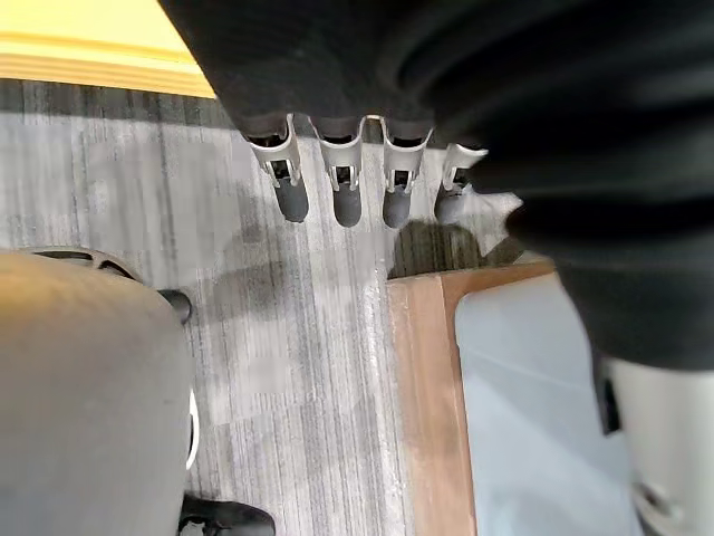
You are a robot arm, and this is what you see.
Prompt: Report the depth value at the spot at pixel column 221, row 40. Measure in inches. Format: JSON
Response: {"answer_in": 2.5}

Prompt: Work out how far the spot at pixel column 562, row 255 is from the camera's viewpoint. Measure in inches. Format: JSON
Response: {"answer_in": 2.4}

Prompt: How far back from the lens is the spot at pixel column 40, row 139? Measure in inches. Format: JSON
Response: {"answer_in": 18.0}

